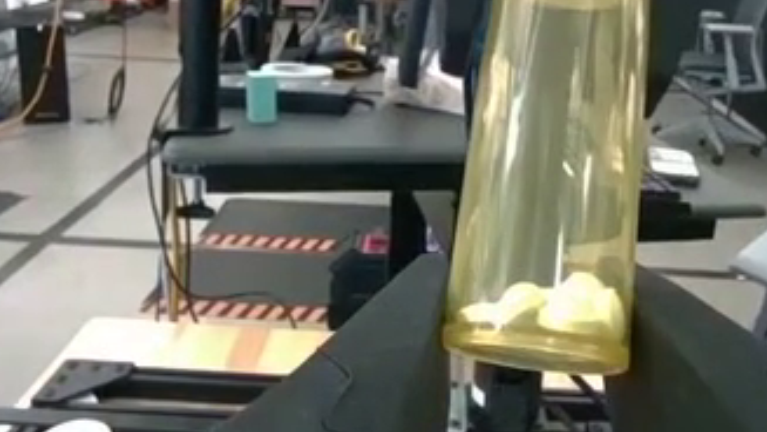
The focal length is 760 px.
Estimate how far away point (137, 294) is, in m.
2.454
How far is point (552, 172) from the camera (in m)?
0.092
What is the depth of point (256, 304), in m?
2.349
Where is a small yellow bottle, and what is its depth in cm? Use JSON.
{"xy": [547, 231], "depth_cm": 8.8}
